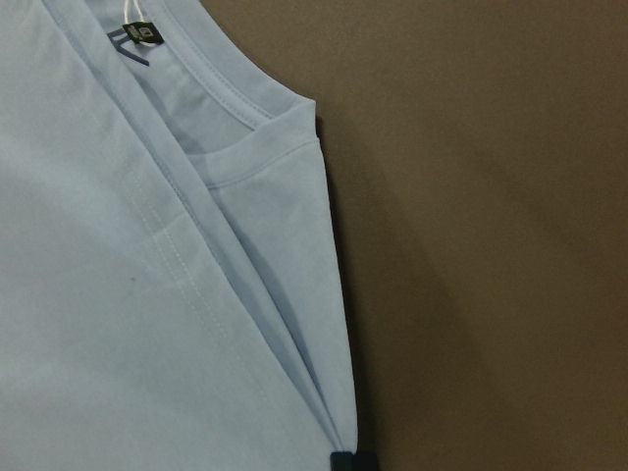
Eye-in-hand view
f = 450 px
Operator: 11 centimetres — is the spot at [105, 288] closer than that to the camera?
Robot: no
Operator: As seen in the photo, which lies farther from the camera: the spot at [485, 394] or the spot at [167, 137]?
Robot: spot at [167, 137]
Operator: Order the spot at [502, 366] and the spot at [232, 117] by distance to the camera: which is closest?
Robot: spot at [502, 366]
Operator: Estimate the distance from the camera to the spot at [3, 243]. Answer in centimetres. Digits only.
Robot: 23.5
Operator: How far is the spot at [485, 394] away from the spot at [3, 243]? Answer in centimetres. Digits only.
Robot: 24.4
Operator: What's the distance to the spot at [364, 154] from the camera position? Answer in centimetres. Digits only.
Robot: 20.1
Operator: Give an estimate of the distance between the spot at [502, 366] and the spot at [364, 154]. Answer in centimetres. Digits only.
Robot: 10.5
